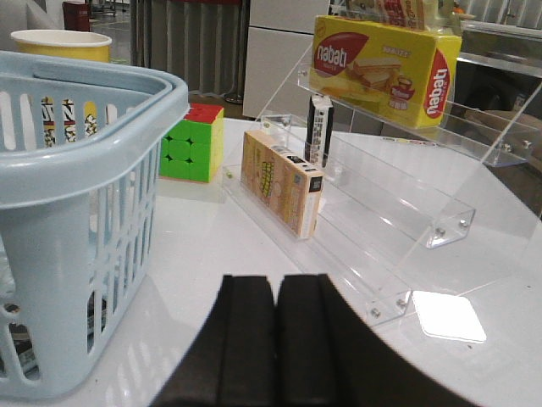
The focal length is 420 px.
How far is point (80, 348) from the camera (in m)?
0.265
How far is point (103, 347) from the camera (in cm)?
30.8
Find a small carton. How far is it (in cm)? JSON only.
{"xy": [279, 180], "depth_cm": 49.6}
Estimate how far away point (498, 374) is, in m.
0.342
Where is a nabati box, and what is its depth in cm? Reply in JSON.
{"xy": [381, 64], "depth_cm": 45.4}
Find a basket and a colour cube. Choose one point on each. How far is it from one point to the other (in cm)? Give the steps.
Basket: at (85, 170), depth ≈ 19.0 cm
Colour cube: at (193, 140), depth ≈ 57.1 cm
Gap across the image ≈ 6.5 cm
Depth gap = 57.1 - 19.0 = 38.1 cm
Straight-line distance = √(gap across the image² + depth gap²) = √(6.5² + 38.1²) = 38.7 cm
